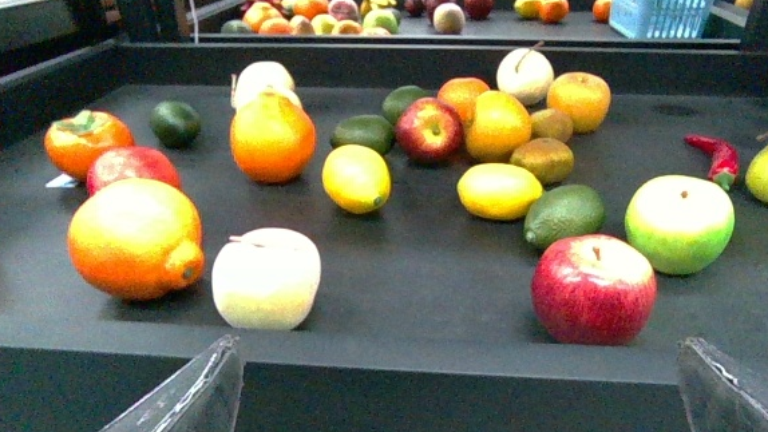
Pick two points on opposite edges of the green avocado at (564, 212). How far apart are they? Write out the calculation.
True size ≈ 7.8 cm
Edges: (523, 227), (602, 200)
Size in the image = √((602 - 523)² + (227 - 200)²) = 83 px
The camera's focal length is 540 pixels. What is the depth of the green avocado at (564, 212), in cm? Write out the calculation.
Depth = focal length × true size / size in the image = 540 × 7.8 / 83 = 50.7 cm
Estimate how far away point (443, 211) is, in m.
0.557
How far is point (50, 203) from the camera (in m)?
0.573
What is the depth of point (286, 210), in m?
0.563
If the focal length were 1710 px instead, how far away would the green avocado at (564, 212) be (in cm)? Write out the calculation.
Depth = focal length × true size / size in the image = 1710 × 7.8 / 83 = 160.7 cm
